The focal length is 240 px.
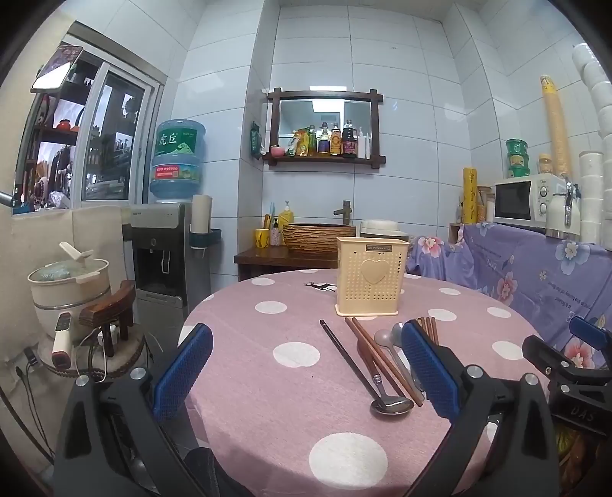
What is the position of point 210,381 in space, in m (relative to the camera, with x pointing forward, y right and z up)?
(0.245, -0.120, -0.156)

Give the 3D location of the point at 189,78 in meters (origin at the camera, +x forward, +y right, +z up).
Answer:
(0.999, -0.724, 1.100)

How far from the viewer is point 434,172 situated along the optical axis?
135.0 centimetres

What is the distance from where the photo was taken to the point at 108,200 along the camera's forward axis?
793 millimetres

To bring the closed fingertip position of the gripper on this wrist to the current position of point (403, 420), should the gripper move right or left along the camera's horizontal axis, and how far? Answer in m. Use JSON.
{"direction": "right", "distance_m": 0.102}

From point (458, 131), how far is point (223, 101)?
157.3cm

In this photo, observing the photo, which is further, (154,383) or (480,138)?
(480,138)

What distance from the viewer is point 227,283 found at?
119.1 cm

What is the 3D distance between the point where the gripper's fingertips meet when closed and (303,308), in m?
0.380

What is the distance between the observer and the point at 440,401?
0.063 meters

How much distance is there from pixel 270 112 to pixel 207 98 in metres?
0.481

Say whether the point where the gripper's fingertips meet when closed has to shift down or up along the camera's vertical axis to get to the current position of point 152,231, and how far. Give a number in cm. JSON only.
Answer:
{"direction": "up", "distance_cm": 14.4}

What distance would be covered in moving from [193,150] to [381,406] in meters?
1.151

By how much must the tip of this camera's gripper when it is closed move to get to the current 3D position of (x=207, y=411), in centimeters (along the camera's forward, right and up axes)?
(6.4, -10.5, -13.1)

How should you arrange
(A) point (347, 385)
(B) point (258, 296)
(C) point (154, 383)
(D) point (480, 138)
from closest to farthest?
(C) point (154, 383)
(A) point (347, 385)
(B) point (258, 296)
(D) point (480, 138)

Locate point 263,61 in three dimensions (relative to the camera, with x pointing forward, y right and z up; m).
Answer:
(1.145, -0.287, 1.301)

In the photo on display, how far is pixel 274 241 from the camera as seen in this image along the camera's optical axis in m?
1.392

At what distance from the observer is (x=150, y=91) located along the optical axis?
2.726 ft

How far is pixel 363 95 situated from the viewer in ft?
4.124

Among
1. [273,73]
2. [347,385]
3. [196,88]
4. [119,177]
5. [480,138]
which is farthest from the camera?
[273,73]

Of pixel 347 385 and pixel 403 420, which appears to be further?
pixel 347 385

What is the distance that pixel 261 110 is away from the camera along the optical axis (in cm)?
128.5

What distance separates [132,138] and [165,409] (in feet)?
4.394

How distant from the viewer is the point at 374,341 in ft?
1.158

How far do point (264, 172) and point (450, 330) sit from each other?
4.617 ft

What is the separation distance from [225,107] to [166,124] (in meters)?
0.350
